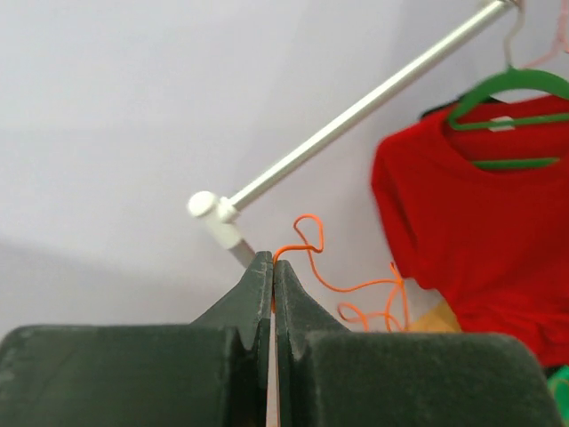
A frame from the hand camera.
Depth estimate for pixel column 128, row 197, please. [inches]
approx. 21.2 inches
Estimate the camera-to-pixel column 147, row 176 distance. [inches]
approx. 21.1 inches
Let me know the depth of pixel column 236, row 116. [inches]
approx. 21.6 inches
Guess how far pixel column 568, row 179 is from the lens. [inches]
approx. 19.0 inches
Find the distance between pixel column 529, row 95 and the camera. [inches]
approx. 18.1 inches
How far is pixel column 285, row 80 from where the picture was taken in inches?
approx. 21.9 inches
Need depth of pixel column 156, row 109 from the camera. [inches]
approx. 20.2 inches
